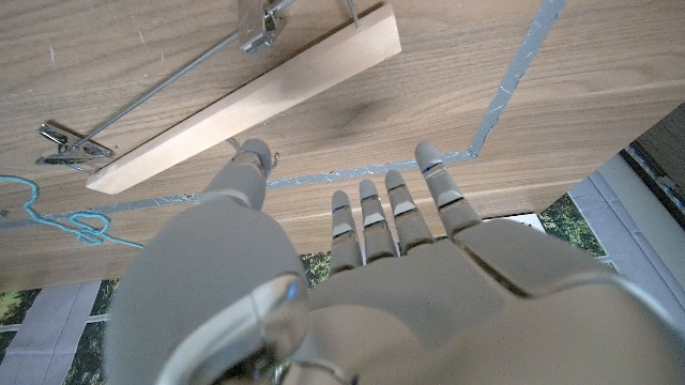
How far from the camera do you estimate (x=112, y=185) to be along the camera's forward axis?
273mm

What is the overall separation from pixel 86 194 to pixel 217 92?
0.248m

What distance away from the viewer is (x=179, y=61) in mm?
185

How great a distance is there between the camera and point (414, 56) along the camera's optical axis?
197 mm

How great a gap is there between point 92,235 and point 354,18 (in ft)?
1.638

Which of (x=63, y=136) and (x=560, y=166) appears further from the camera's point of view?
(x=560, y=166)

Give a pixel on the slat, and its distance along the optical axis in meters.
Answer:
(246, 107), 0.200 meters

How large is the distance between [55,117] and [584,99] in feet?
1.693

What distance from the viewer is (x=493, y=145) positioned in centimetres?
29.9

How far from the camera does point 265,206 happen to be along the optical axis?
0.368 m

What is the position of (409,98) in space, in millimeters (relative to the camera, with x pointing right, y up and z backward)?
(70, 89, -231)

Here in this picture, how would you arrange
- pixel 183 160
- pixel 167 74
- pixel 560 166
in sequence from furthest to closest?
pixel 560 166 → pixel 183 160 → pixel 167 74

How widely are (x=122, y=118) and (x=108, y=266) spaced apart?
452 mm

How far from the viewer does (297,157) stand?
0.283 m

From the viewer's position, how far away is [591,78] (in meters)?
0.230

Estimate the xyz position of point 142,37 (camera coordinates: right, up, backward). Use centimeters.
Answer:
(-13.8, 10.5, -17.0)

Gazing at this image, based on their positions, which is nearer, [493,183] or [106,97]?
[106,97]

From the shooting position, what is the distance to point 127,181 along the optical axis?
26.9 centimetres
